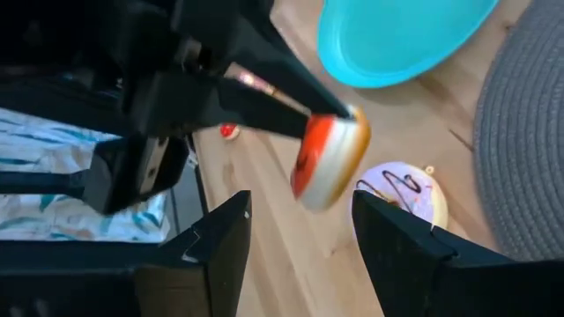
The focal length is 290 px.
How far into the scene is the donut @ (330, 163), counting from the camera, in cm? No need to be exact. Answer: Approximately 11cm.
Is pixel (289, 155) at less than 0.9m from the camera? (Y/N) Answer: Y
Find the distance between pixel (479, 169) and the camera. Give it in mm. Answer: Approximately 222mm.
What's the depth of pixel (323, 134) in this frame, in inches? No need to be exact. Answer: I'd estimate 4in.
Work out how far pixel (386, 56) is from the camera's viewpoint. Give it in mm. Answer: Somewhere near 303mm.
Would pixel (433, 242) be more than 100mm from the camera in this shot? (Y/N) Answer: N
